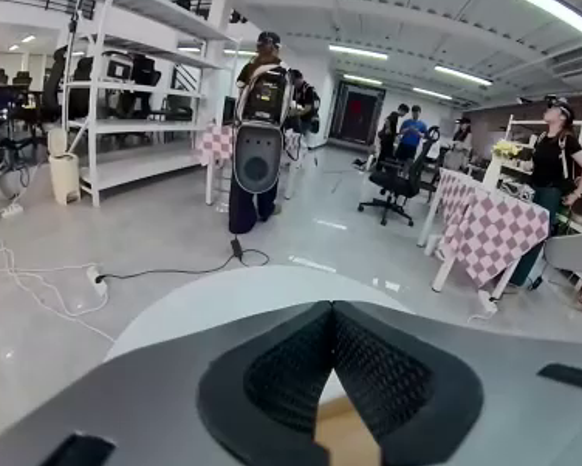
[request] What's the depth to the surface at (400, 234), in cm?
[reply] 221.8 cm
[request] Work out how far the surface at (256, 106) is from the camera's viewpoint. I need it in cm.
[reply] 136.0 cm
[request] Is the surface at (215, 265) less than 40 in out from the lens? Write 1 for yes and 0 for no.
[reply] 0
